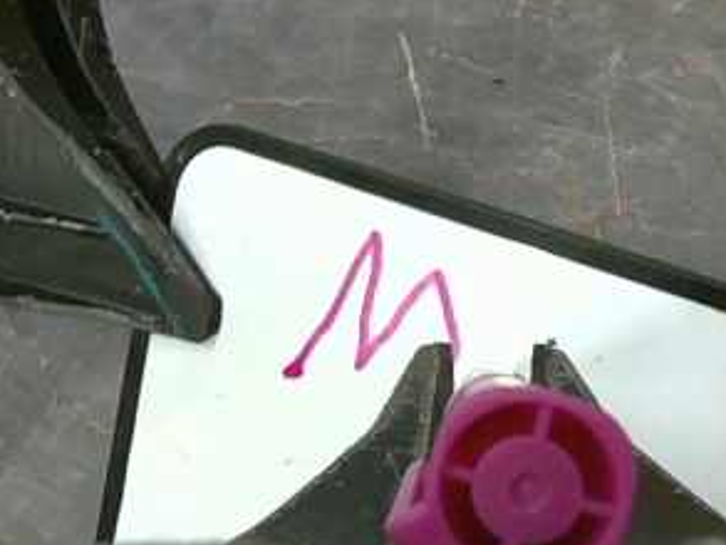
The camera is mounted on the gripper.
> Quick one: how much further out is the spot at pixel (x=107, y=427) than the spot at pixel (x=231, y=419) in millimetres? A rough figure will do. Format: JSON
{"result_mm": 137}
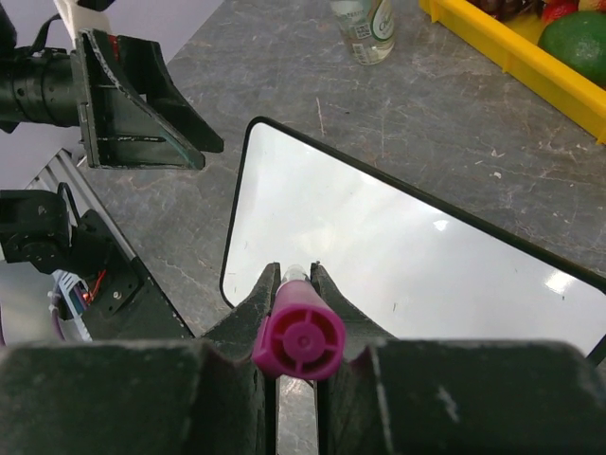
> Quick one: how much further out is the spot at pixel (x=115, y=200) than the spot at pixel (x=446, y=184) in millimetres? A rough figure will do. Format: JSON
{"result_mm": 208}
